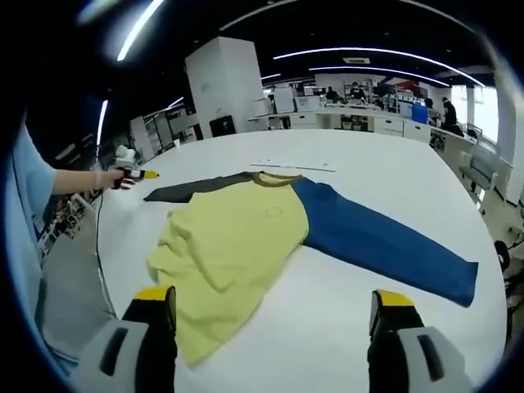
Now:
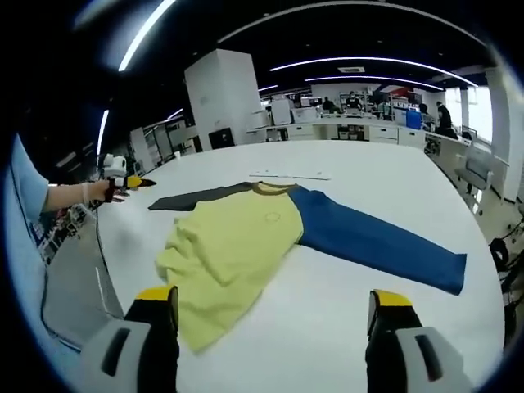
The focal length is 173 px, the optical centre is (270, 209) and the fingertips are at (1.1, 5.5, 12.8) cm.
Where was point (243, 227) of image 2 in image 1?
[242, 222]
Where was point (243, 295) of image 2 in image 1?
[240, 305]
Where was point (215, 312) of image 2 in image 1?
[209, 323]
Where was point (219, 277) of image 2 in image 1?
[215, 281]
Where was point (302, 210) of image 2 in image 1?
[307, 205]
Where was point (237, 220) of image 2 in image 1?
[235, 215]
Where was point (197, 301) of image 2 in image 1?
[190, 310]
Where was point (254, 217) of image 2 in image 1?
[254, 211]
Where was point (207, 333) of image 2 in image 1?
[202, 344]
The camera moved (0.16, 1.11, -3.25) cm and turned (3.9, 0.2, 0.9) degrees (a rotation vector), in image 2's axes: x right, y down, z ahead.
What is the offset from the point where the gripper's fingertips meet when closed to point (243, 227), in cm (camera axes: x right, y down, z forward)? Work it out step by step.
In image 1: (242, 222)
Lens distortion: small
Without the rotation = (242, 222) rotated by (-3.9, -0.2, -0.9) degrees = (241, 234)
Parallax in y = 234 - 227 = 7 px, too small to triangulate
Depth by eye ≈ 34.3 cm
Right of the camera = (x - centre x) * depth / focal length = (243 - 270) * 34.3 / 173 = -5.4 cm
Down from the camera = (y - centre y) * depth / focal length = (227 - 209) * 34.3 / 173 = 3.6 cm
From the fingertips = (right, down, depth) - fingertips = (-5.4, 3.6, 34.3) - (1.1, 5.5, 12.8) = (-6.5, -1.9, 21.5) cm
If I closed now, would that point be between the fingertips? no
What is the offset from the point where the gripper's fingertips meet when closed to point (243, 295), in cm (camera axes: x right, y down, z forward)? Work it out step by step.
In image 1: (240, 305)
Lens distortion: significant, but it mostly cancels in the depth
Without the rotation = (240, 305) rotated by (-3.9, -0.2, -0.9) degrees = (240, 322)
Parallax in y = 322 - 295 = 27 px
Pixels from centre = 322 - 209 = 113 px
Depth = (focal length * move down - pixels from centre * move ahead) / parallax = (173 * 1.11 - 113 * (-3.25)) / 27 = (192.03 - (-367.25)) / 27 = 559.28 / 27 = 20.7 cm
Right of the camera ≈ -3.6 cm
Down from the camera ≈ 11.5 cm
From the fingertips = (right, down, depth) - fingertips = (-3.6, 11.5, 20.7) - (1.1, 5.5, 12.8) = (-4.7, 6.0, 7.9) cm
If I closed now, would that point be between the fingertips? no
